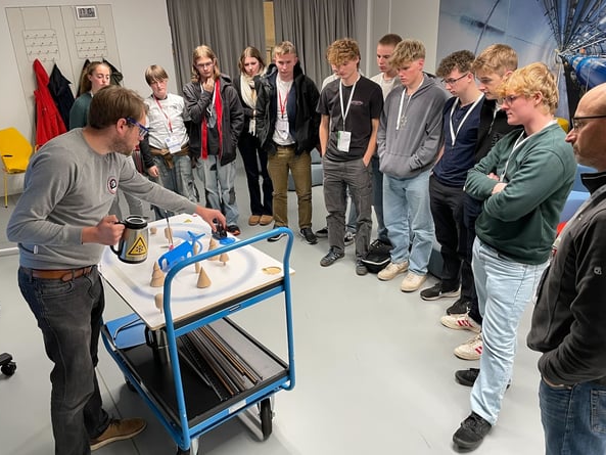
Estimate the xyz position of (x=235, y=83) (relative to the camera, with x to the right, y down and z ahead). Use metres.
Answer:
(-0.60, -1.29, 4.22)

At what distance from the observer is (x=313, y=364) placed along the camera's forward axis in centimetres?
256

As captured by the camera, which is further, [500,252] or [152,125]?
[152,125]

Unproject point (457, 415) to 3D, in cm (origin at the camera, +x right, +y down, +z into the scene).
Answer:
(71, 86, 219)

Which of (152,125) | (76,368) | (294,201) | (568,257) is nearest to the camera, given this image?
(568,257)

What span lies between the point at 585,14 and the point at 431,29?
1.84 metres

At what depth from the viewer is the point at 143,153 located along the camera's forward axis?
3771 millimetres

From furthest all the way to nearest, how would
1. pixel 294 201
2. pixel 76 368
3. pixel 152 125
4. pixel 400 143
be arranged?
pixel 294 201 → pixel 152 125 → pixel 400 143 → pixel 76 368

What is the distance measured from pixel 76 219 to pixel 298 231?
9.19 feet

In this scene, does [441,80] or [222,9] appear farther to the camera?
[222,9]

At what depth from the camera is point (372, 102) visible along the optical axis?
3.28 meters

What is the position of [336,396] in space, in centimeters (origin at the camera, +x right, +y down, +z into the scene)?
(16, 83, 233)

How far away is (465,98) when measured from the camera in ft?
8.43

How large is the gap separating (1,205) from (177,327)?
15.8 feet

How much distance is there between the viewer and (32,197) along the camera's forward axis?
1.48 meters

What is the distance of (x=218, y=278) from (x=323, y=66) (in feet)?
19.1

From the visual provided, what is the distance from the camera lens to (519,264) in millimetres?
1855

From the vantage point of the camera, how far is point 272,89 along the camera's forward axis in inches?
150

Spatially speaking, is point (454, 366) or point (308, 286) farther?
point (308, 286)

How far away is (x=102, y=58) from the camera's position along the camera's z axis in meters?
5.62

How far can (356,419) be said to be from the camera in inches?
85.9

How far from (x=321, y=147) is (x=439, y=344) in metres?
1.70

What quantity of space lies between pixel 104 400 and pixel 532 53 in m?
4.79
